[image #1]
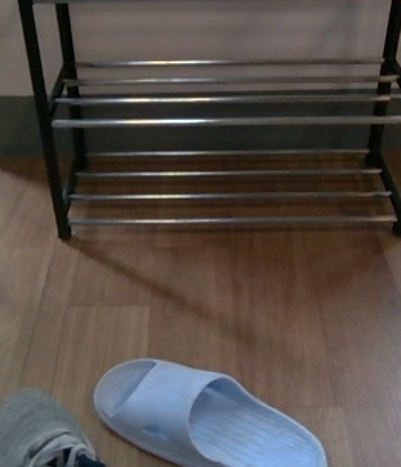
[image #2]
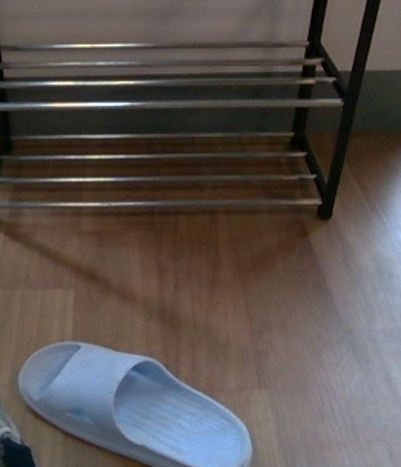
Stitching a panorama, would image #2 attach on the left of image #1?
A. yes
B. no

B.

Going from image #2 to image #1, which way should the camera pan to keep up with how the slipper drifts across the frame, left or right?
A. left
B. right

B.

